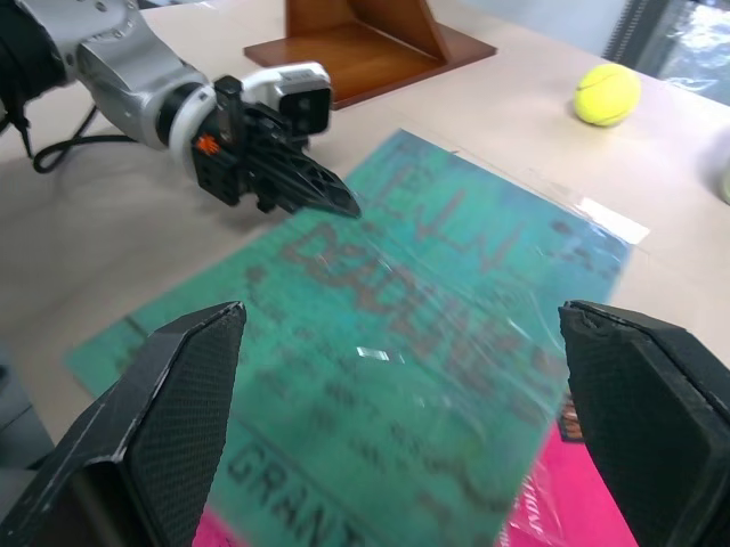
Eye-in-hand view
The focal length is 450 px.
* **closer to camera (the point at (390, 397) vs the point at (639, 38)):** The point at (390, 397).
* **closer to camera (the point at (372, 384) vs the point at (496, 296)):** The point at (372, 384).
* **closer to camera (the point at (87, 30) vs the point at (378, 513)):** The point at (378, 513).
* **the point at (178, 309) depth from viewpoint:** 26.0 centimeters.
* **the point at (639, 38) / the point at (390, 397) distance:** 89.9 centimeters.
